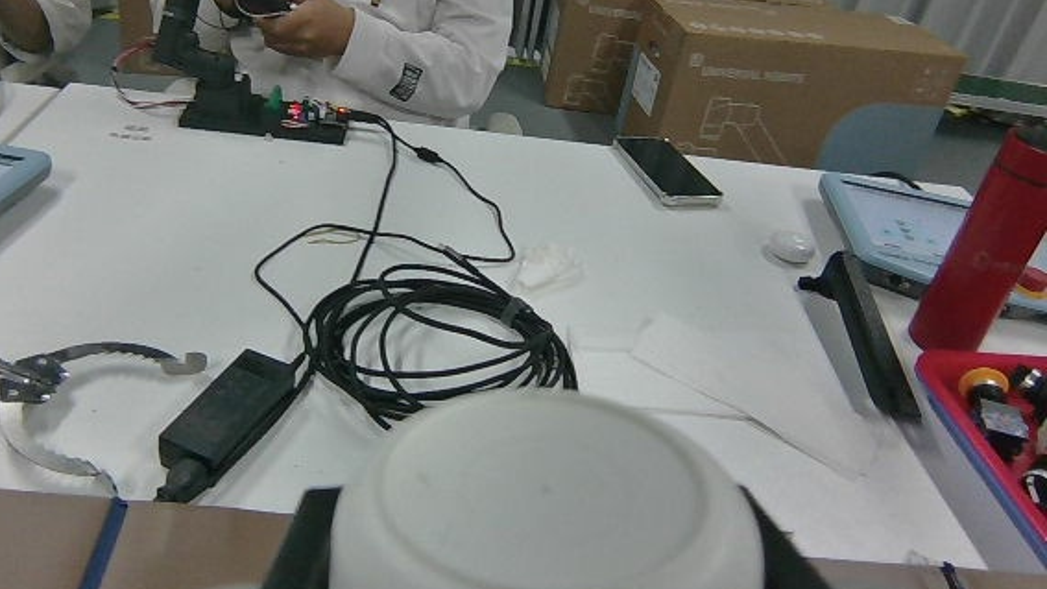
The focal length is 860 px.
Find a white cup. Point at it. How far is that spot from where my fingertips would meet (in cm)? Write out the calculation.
Where the fingertips would meet: pixel (523, 527), depth ≈ 16.0 cm
White cup: pixel (519, 523), depth ≈ 11.4 cm
Ahead = object depth - fingertip depth = 11.4 - 16.0 = -4.6 cm
Right of the fingertips ≈ -0.4 cm
Down from the fingertips ≈ -1.7 cm
Distance = √(ahead² + right² + down²) = √((-4.6)² + (-0.4)² + (-1.7)²) = 4.9 cm
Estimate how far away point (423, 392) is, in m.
0.680
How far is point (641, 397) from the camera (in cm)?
71.8
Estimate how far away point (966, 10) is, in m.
3.382
